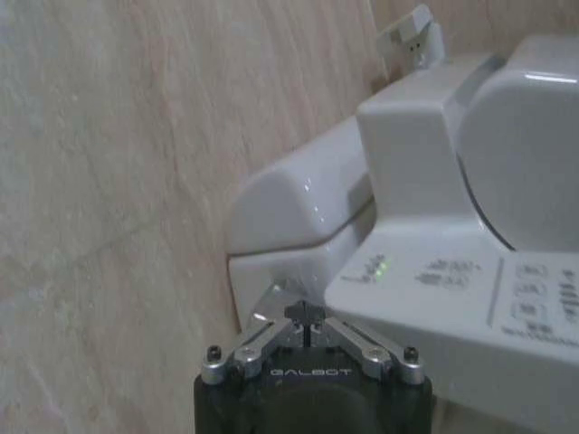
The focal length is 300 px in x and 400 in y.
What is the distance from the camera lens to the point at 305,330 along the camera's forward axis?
0.16 meters

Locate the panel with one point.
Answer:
(470,316)

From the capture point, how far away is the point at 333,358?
13.6 cm

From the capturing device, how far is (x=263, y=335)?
0.473 ft

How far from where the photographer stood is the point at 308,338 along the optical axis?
0.16 m

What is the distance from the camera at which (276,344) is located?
0.465 feet

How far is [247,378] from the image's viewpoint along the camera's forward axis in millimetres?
122

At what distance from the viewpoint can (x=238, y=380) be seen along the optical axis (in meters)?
0.12
